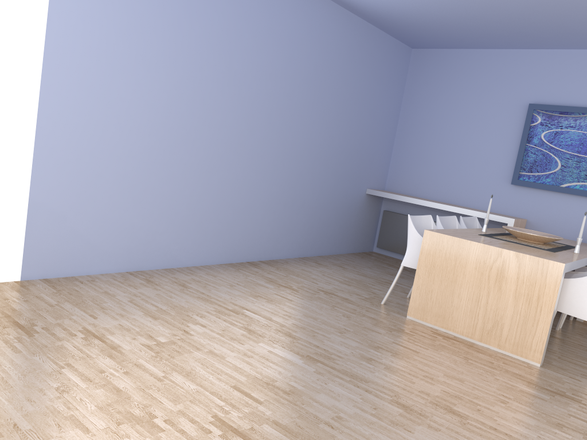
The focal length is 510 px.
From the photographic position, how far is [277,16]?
4.62 meters

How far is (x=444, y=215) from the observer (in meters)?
6.27

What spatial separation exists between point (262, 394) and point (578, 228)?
4.38 meters

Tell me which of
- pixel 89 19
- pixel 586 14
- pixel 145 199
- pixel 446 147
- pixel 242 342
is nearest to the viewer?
pixel 242 342

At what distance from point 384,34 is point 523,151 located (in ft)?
6.85

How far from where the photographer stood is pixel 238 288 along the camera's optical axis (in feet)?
13.3

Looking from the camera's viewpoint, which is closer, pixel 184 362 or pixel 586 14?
pixel 184 362

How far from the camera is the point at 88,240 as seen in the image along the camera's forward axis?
3667mm

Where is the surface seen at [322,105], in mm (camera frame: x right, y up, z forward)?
(307, 1212, 5388)

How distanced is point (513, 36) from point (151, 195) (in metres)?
4.04

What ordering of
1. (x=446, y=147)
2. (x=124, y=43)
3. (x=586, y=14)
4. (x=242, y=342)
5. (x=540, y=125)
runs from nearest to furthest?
1. (x=242, y=342)
2. (x=124, y=43)
3. (x=586, y=14)
4. (x=540, y=125)
5. (x=446, y=147)

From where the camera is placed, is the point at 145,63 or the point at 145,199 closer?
the point at 145,63

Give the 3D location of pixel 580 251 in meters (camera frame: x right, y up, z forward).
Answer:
(2.43, -0.27, 4.30)

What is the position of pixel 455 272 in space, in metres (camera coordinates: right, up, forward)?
(1.20, -0.39, 3.78)

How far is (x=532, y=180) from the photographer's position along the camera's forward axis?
18.3 feet

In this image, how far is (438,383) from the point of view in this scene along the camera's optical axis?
2.85 metres

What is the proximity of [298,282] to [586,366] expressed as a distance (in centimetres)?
228

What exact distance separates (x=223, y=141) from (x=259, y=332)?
193cm

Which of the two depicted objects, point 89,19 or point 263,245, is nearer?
point 89,19

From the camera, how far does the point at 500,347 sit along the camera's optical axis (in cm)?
357

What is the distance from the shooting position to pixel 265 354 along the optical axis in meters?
2.85

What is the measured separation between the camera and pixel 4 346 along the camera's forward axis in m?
2.41

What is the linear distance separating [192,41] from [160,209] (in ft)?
4.41
